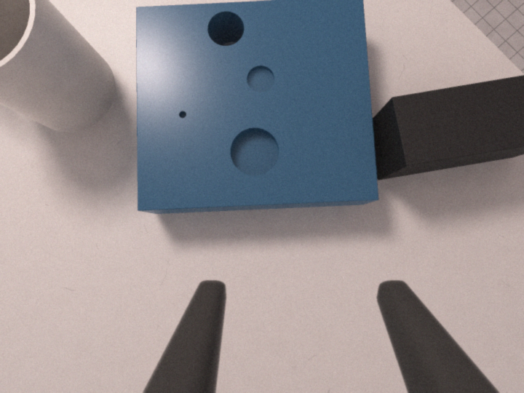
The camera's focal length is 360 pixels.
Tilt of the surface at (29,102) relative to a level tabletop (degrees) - 90 degrees
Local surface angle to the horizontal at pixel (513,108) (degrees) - 0 degrees
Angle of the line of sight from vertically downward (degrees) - 6 degrees
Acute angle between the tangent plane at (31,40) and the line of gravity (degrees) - 1 degree
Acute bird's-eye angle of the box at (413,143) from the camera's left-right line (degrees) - 10 degrees
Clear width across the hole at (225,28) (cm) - 3 centimeters
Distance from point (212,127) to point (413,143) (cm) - 14 centimeters
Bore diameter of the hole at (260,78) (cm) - 2 centimeters
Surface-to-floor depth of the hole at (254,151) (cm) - 1 centimeter
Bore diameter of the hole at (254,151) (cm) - 4 centimeters
